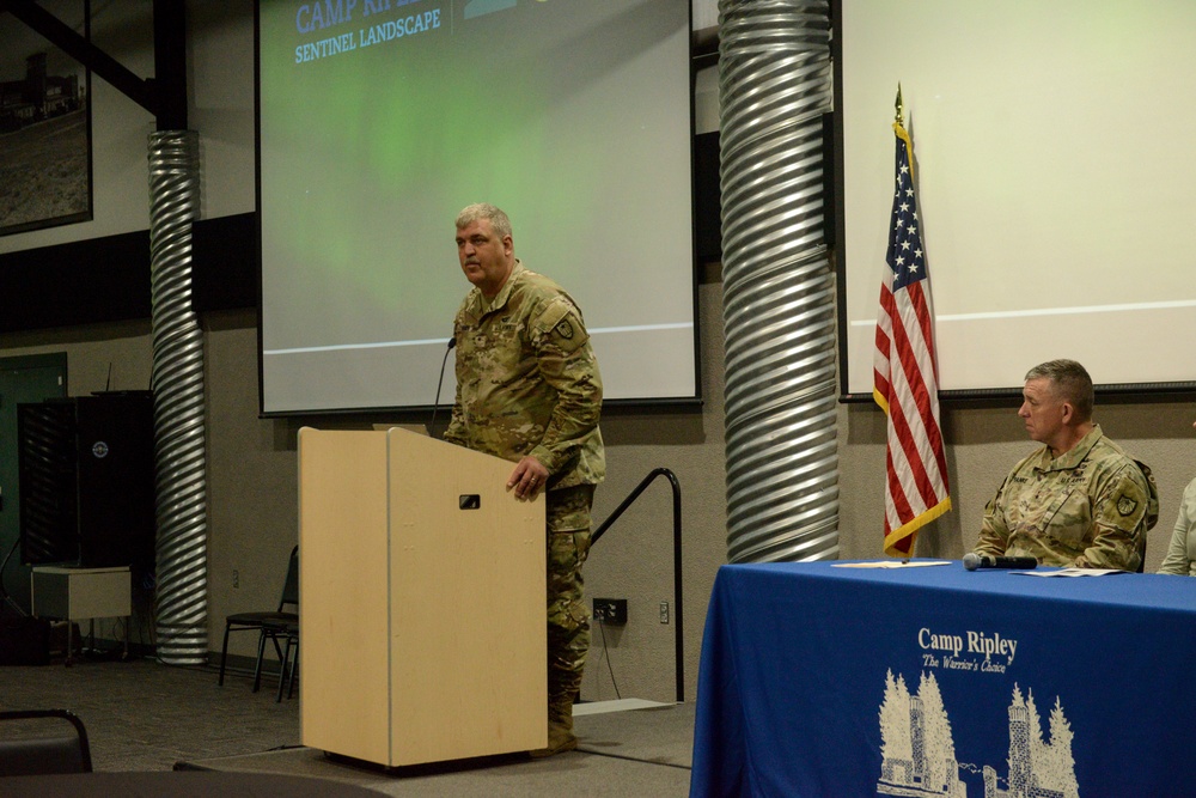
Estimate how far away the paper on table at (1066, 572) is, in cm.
308.2
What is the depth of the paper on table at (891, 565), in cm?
351.4
